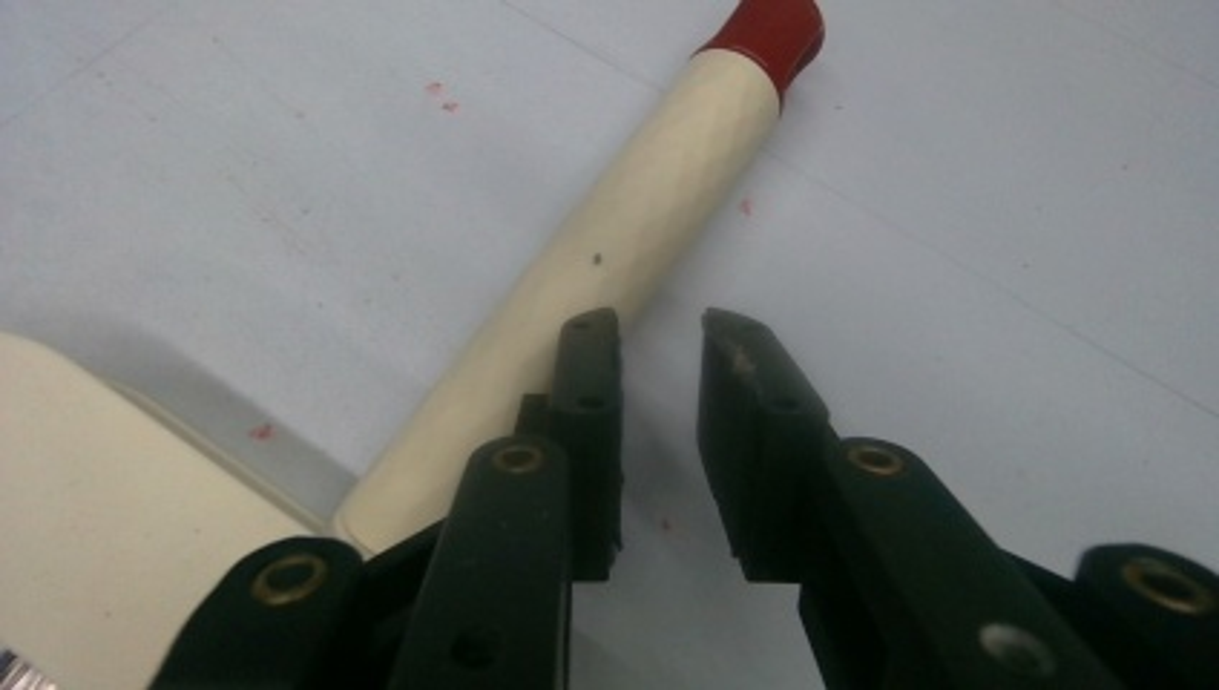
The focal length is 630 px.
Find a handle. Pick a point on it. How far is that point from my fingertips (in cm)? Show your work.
Where the fingertips would meet: at (657, 381), depth ≈ 11.2 cm
Handle: at (625, 237), depth ≈ 11.8 cm
Forward = object depth − fingertip depth = 11.8 − 11.2 = 0.6 cm
Right of the fingertips ≈ -0.6 cm
Down from the fingertips ≈ -2.7 cm
Total distance = √(forward² + right² + down²) = √(0.6² + (-0.6)² + (-2.7)²) = 2.8 cm
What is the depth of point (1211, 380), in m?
0.145
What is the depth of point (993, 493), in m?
0.128
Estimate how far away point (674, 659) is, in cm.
10.9
